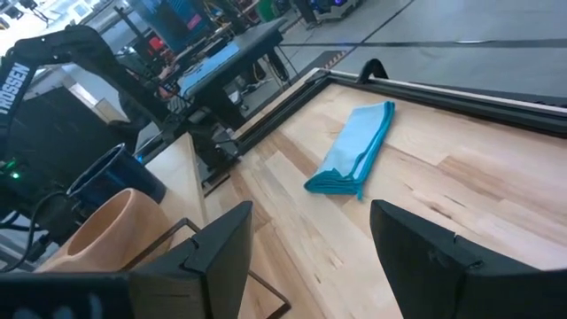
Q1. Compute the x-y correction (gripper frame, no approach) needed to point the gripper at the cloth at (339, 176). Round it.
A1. right: 7 centimeters / down: 12 centimeters

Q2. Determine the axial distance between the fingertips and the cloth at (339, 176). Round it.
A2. ~31 centimeters

